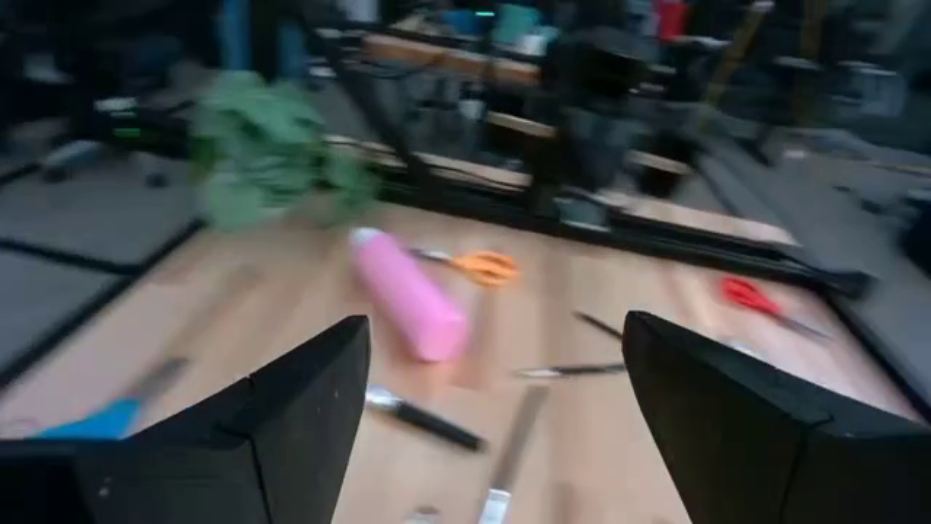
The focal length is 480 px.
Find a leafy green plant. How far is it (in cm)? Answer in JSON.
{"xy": [266, 160], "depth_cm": 47.1}
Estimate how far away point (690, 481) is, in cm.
9.0
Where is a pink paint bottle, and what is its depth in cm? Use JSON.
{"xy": [425, 313], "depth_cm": 38.5}
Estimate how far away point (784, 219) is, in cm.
316.7
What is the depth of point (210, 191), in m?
0.449
